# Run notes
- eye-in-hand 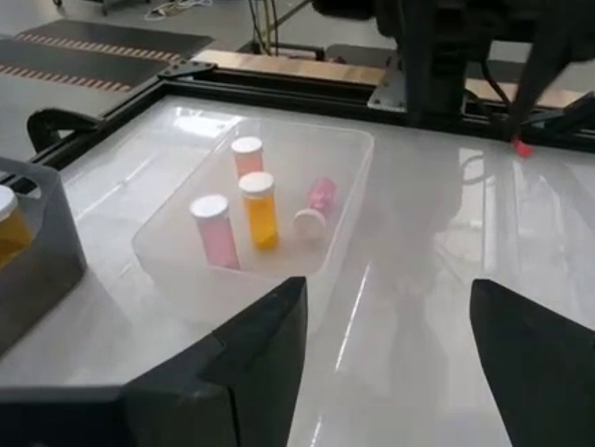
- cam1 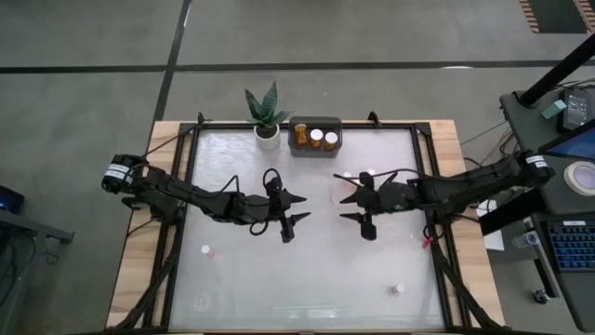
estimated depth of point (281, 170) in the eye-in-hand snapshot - 45.7 cm
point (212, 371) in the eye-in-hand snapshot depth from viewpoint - 6.4 cm
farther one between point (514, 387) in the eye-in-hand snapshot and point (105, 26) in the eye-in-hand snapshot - point (105, 26) in the eye-in-hand snapshot
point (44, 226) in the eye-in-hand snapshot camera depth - 31.6 cm
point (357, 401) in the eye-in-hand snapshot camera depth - 26.3 cm
